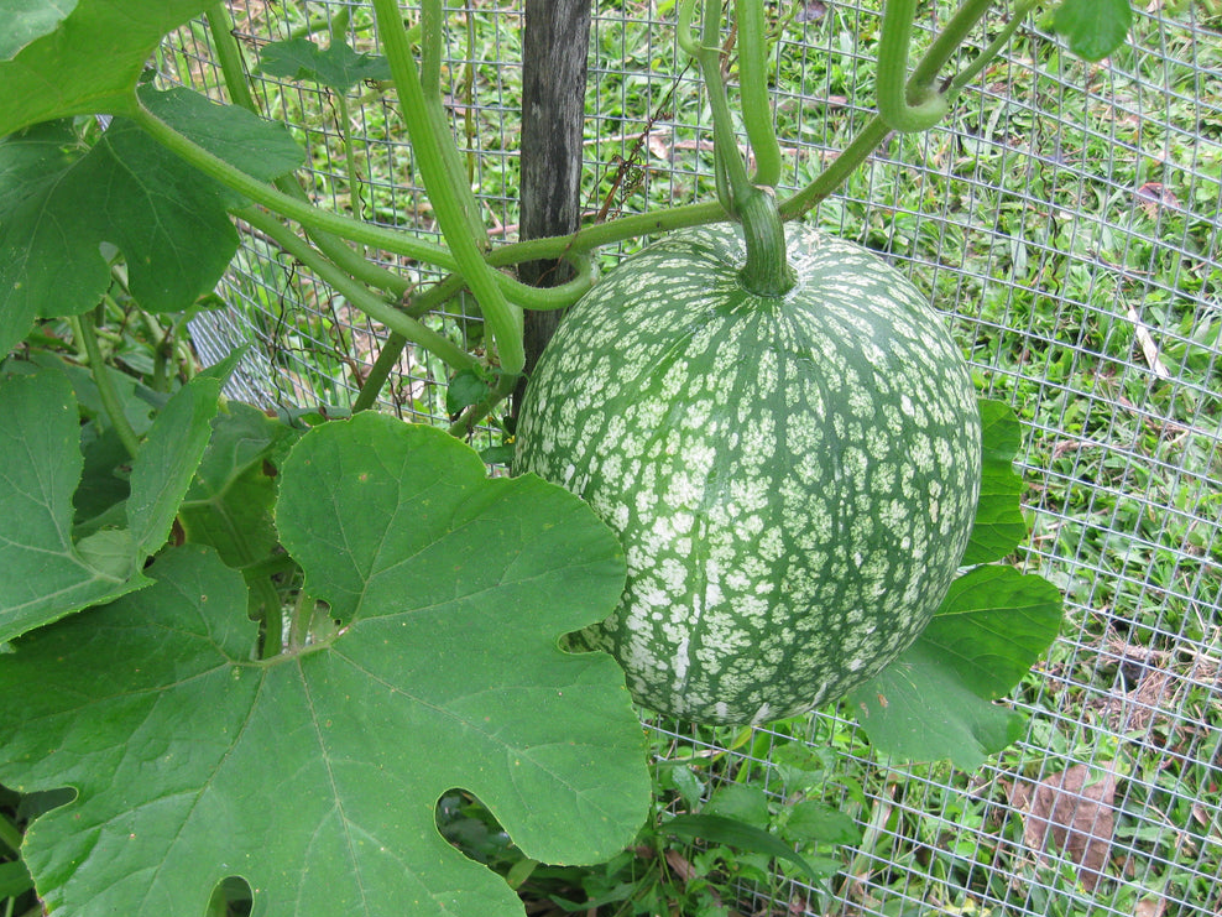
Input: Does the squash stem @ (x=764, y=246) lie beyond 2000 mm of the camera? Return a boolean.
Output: false
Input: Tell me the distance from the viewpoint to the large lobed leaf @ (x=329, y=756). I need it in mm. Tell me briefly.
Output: About 631 mm from the camera.
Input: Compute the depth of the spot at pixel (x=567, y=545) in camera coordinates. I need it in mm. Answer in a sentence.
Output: It's 636 mm away.
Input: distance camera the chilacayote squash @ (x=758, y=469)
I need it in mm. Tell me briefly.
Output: Somewhere near 629 mm.
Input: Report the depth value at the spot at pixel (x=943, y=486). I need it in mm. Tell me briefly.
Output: Looks like 660 mm.
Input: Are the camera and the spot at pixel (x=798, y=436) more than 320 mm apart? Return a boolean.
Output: true
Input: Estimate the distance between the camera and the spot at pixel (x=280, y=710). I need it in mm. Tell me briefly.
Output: 640 mm from the camera.
